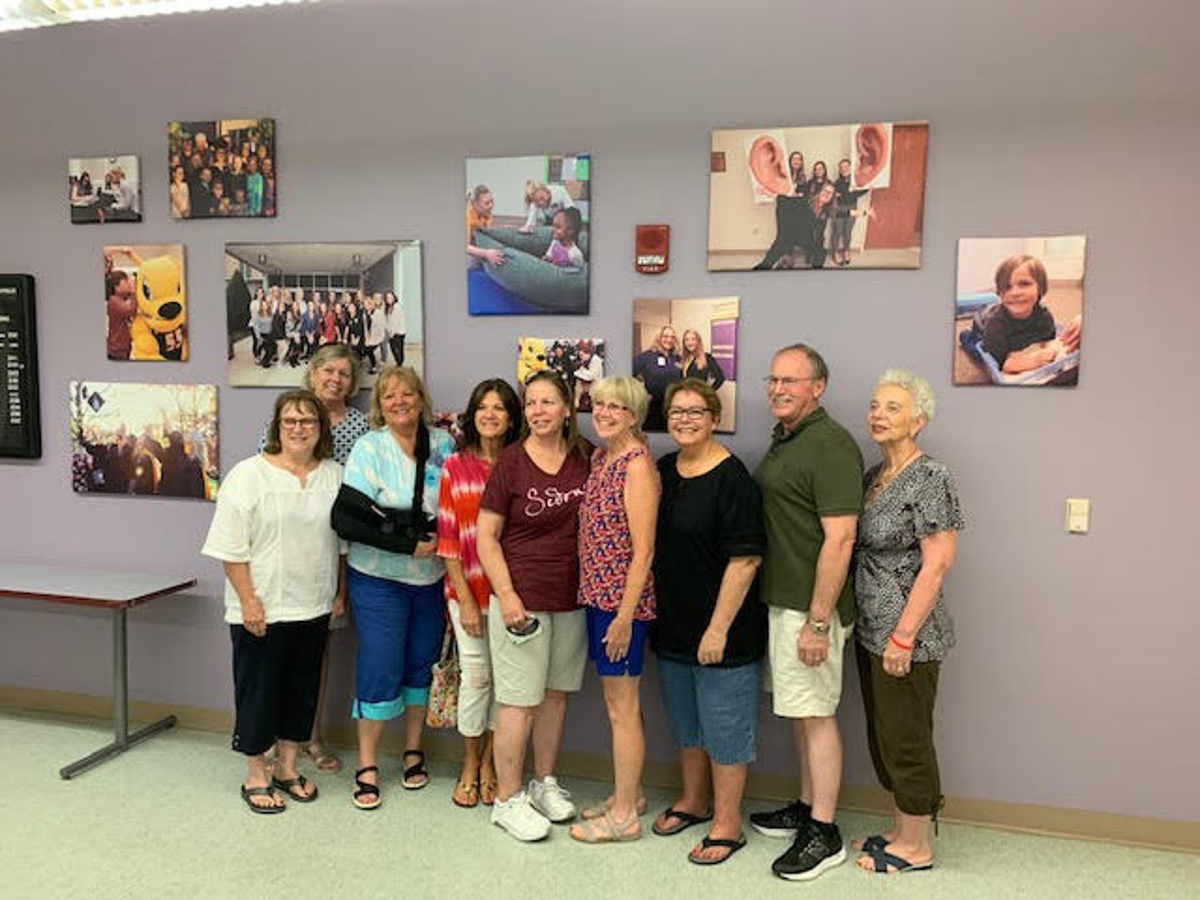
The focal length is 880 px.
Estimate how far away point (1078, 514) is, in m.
2.848
